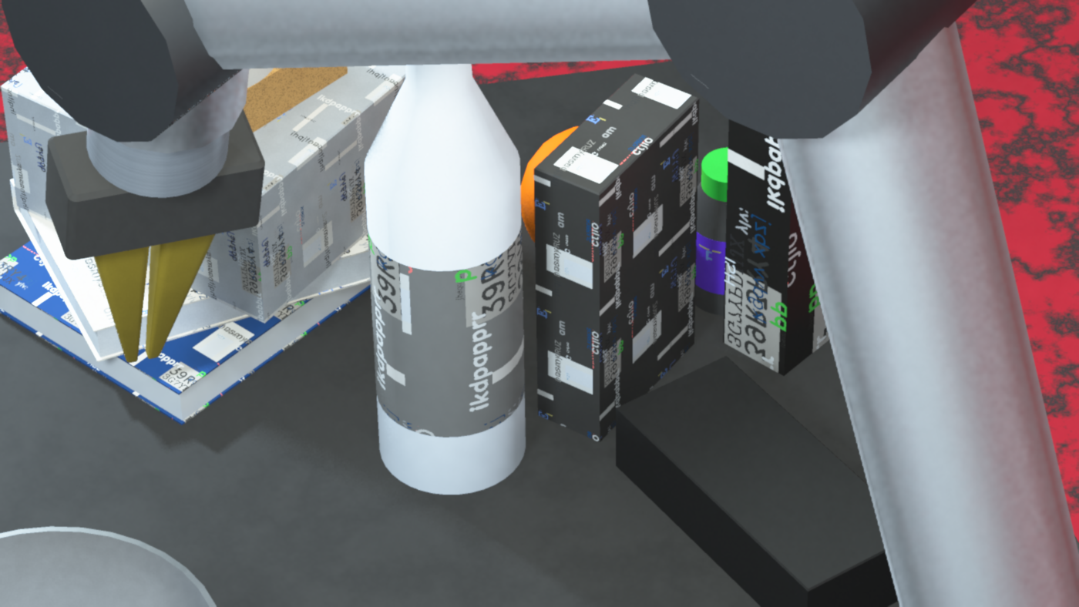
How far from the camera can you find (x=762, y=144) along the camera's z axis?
189.0 cm

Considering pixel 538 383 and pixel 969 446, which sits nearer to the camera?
pixel 969 446

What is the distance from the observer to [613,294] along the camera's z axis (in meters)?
1.886

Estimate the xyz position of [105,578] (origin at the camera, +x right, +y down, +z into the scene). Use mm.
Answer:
(-206, 131, 1773)

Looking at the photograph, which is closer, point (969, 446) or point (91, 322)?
point (969, 446)

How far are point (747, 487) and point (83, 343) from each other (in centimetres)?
37.6

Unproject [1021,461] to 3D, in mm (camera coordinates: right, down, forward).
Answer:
(195, 64, 1512)

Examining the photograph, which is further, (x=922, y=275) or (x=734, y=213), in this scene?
(x=734, y=213)

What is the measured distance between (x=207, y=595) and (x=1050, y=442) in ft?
1.367

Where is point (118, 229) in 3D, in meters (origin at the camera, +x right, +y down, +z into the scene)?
(-0.198, -0.035, 1.753)

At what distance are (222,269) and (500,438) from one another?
0.174m

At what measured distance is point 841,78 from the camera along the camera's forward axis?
1385mm

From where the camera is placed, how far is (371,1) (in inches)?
60.59

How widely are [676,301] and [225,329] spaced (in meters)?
0.239

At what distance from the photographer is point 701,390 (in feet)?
6.254

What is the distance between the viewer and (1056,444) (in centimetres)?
295.7

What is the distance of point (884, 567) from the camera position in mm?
1824

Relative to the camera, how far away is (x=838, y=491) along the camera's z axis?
1848 millimetres

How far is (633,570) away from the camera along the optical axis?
73.53 inches

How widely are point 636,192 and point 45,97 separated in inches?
12.84

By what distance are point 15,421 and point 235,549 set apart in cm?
15.5
